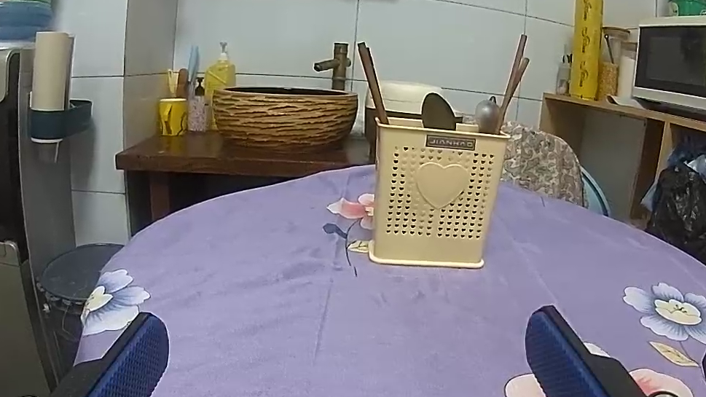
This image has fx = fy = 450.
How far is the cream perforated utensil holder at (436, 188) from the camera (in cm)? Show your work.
Physical size: about 13.2 cm
Edges: (375, 189), (495, 198)
Apparent size = sqrt((495 - 375)^2 + (198 - 189)^2) = 120 px
Depth = focal length * physical size / apparent size = 450 * 13.2 / 120 = 49.5 cm
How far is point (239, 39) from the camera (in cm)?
136.3
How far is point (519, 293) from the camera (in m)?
0.44
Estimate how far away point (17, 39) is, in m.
0.77
